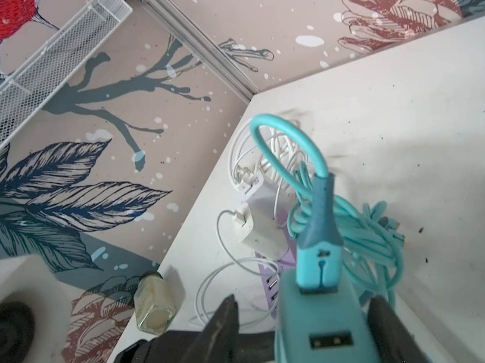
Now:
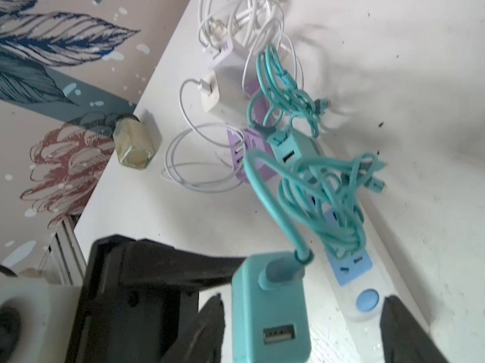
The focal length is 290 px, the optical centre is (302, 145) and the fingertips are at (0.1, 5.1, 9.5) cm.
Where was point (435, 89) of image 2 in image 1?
[464, 185]
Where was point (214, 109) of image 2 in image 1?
[248, 239]
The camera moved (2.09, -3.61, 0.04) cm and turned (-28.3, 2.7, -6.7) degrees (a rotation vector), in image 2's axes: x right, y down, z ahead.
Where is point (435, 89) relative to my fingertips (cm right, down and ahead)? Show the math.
In image 1: (464, 185)
Lens distortion: small, but non-square pixels can throw off triangulation
Depth ≈ 27.4 cm
Right of the camera ≈ 12.6 cm
Down from the camera ≈ -4.9 cm
From the fingertips = (right, down, depth) - fingertips = (12.6, -4.9, 27.4) - (0.1, 5.1, 9.5) = (12.5, -10.0, 17.9) cm
If I closed now, would that point be between the fingertips? no
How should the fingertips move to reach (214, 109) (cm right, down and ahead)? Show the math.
In image 1: (248, 239)
Lens distortion: small, but non-square pixels can throw off triangulation
Depth ≈ 31.3 cm
Right of the camera ≈ -9.5 cm
Down from the camera ≈ -3.6 cm
From the fingertips = (right, down, depth) - fingertips = (-9.5, -3.6, 31.3) - (0.1, 5.1, 9.5) = (-9.6, -8.7, 21.8) cm
If I closed now, would that point be between the fingertips? no
